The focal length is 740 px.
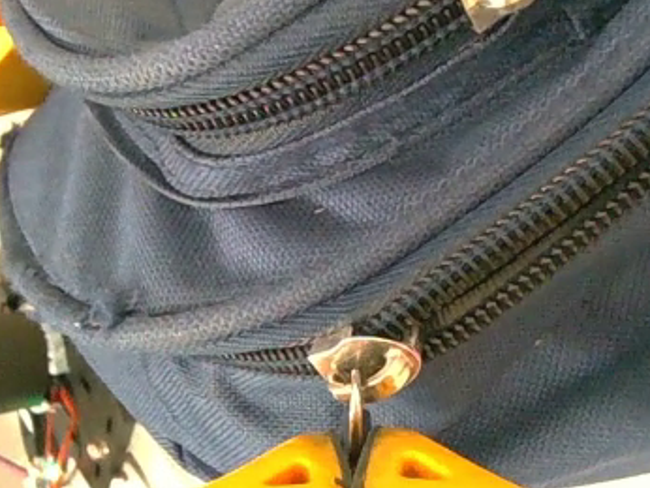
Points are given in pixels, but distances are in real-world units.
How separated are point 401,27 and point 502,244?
32mm

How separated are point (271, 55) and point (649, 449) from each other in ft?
0.326

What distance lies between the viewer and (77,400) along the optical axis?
46.4 centimetres

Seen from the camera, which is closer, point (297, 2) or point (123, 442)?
point (297, 2)

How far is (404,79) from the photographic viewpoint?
0.102 metres

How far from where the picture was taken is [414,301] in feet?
0.307

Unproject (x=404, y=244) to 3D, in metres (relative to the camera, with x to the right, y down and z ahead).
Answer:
(0.011, 0.000, 0.100)

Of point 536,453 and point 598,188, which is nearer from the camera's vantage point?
point 598,188

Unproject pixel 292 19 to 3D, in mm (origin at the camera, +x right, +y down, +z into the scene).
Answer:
(-4, -30, 97)

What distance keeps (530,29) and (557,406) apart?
2.63 inches

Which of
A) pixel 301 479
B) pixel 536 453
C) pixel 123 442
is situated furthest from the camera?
pixel 123 442

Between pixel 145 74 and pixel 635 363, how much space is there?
0.314 ft

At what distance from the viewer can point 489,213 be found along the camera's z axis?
0.322 feet

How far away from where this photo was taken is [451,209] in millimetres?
99

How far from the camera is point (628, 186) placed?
3.74 inches

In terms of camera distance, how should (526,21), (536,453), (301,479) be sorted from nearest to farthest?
(301,479) → (526,21) → (536,453)

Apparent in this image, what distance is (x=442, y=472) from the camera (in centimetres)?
8.1

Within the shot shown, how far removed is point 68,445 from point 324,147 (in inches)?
16.60

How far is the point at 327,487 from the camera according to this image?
0.078 metres

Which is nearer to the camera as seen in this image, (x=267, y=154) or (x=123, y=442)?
(x=267, y=154)

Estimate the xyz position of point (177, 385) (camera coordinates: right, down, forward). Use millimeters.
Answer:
(-25, 24, 128)

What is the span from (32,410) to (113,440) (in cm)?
7.9

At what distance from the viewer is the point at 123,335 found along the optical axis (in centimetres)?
11.8
